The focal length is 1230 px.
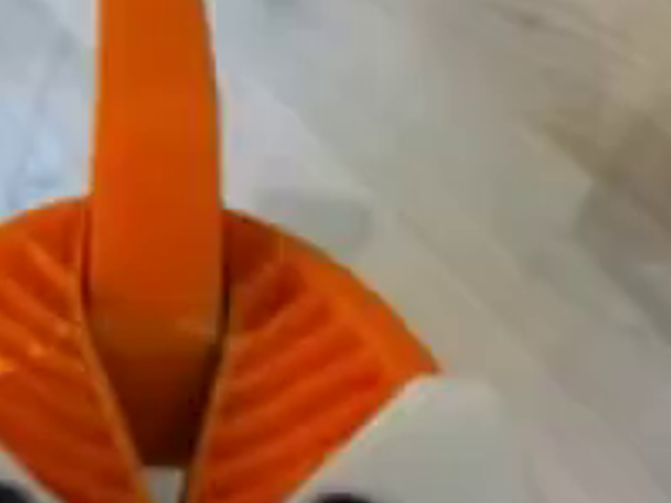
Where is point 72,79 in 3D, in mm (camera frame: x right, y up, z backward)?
(-113, 74, -519)

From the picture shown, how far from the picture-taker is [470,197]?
1.130 ft

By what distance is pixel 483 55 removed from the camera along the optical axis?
1.133 feet

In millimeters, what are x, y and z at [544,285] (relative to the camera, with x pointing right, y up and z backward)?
(51, -8, -323)

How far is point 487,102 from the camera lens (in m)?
0.343

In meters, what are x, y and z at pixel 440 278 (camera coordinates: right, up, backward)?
(0.028, -0.007, -0.349)

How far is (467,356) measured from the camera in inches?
13.32

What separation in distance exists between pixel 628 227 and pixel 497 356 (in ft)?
0.163

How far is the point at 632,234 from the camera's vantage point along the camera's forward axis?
1.000 ft

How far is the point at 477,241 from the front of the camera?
341 mm

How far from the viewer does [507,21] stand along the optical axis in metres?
0.340

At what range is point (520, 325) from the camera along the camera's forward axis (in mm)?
327

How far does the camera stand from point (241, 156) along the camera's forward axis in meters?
0.423
